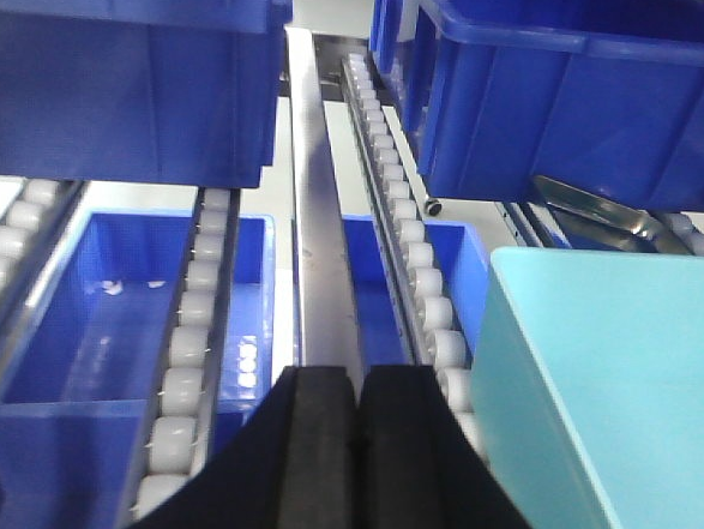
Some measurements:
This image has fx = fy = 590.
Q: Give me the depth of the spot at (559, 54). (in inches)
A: The camera is 19.7 inches from the spot at (559, 54).
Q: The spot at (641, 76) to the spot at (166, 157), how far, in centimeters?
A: Best guess: 42.8 centimeters.
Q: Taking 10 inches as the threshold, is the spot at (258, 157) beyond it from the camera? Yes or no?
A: yes
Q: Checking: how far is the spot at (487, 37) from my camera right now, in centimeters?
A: 47.9 centimeters from the camera.
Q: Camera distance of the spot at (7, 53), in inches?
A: The camera is 17.4 inches from the spot at (7, 53).
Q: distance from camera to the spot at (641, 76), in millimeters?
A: Somewhere near 524 millimeters.
